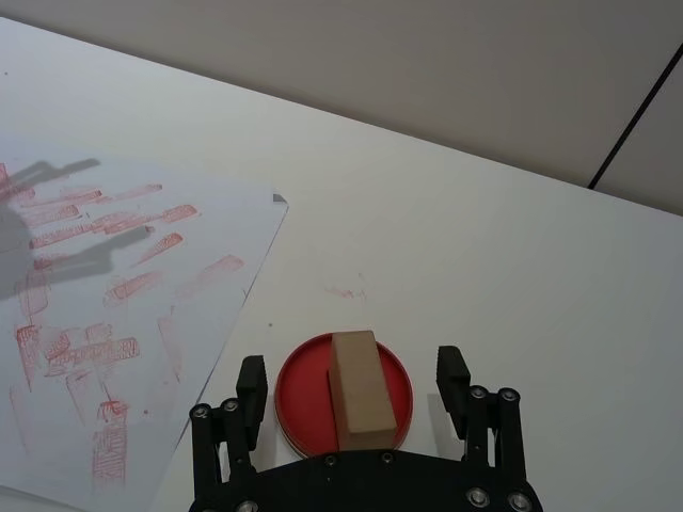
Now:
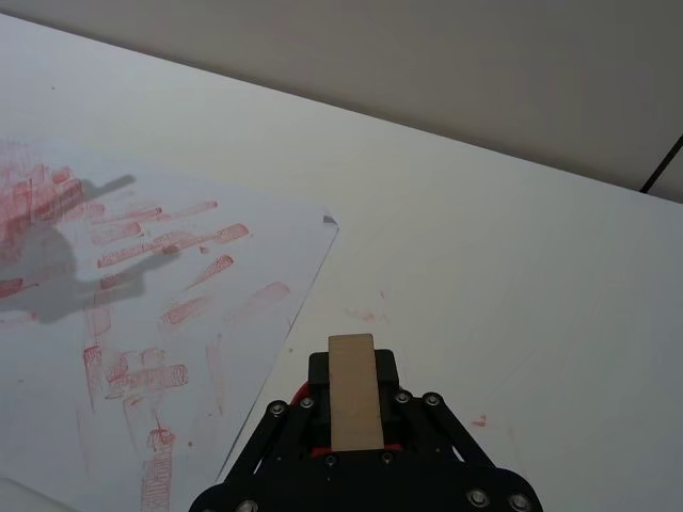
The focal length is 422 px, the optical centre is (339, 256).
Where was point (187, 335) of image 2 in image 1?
[136, 309]
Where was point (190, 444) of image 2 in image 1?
[146, 412]
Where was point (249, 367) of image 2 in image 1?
[205, 335]
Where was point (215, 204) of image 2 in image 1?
[159, 187]
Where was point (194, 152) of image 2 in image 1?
[134, 139]
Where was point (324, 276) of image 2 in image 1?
[277, 249]
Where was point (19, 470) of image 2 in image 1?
out of view
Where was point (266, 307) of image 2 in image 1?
[219, 279]
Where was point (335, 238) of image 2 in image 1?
[285, 215]
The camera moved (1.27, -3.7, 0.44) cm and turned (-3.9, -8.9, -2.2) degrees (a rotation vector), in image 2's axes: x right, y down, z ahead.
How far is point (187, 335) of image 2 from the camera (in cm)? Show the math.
Match in image 1: (136, 309)
Lens distortion: small
With the camera's turn undone = (136, 309) rotated by (3.9, 8.9, 2.2) degrees = (211, 272)
Parallax in y = 272 - 335 = -63 px
Pixels from centre = 272 - 256 = 16 px
Depth = (focal length · move down - pixels from centre · move ahead) / parallax = (422 · (-3.7) - 16 · 0.44) / (-63) = (-1561.4 - 7.04) / (-63) = -1568.44 / (-63) = 24.9 cm
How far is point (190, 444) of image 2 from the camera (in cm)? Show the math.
Match in image 1: (146, 412)
Lens distortion: small
With the camera's turn undone = (146, 412) rotated by (3.9, 8.9, 2.2) degrees = (219, 367)
Parallax in y = 367 - 444 = -77 px
Pixels from centre = 367 - 256 = 111 px
Depth = (focal length · move down - pixels from centre · move ahead) / parallax = (422 · (-3.7) - 111 · 0.44) / (-77) = (-1561.4 - 48.84) / (-77) = -1610.24 / (-77) = 20.9 cm
